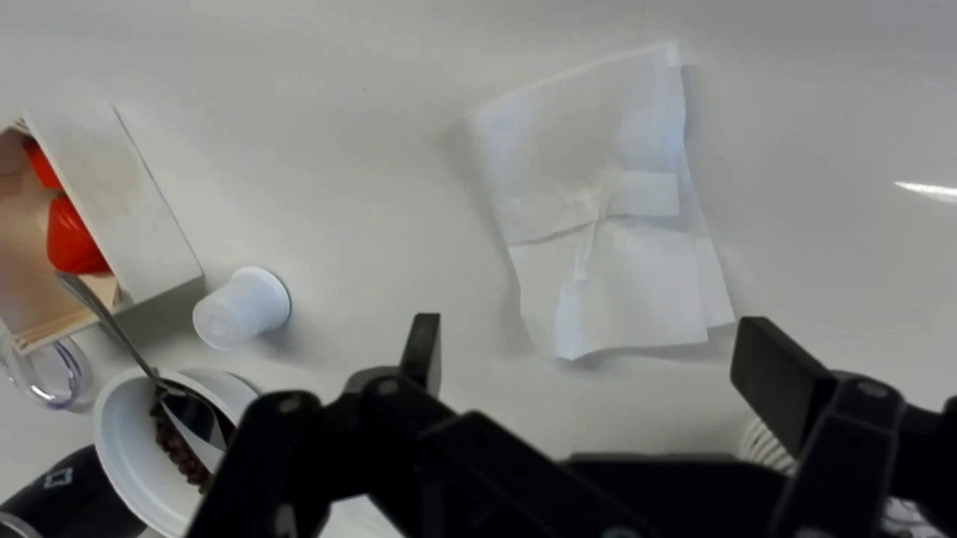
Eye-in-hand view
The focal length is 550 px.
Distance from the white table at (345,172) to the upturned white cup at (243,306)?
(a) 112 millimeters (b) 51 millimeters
a

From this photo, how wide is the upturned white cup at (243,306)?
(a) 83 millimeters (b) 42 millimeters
b

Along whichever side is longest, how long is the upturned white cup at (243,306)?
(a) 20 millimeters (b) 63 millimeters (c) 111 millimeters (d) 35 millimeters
b

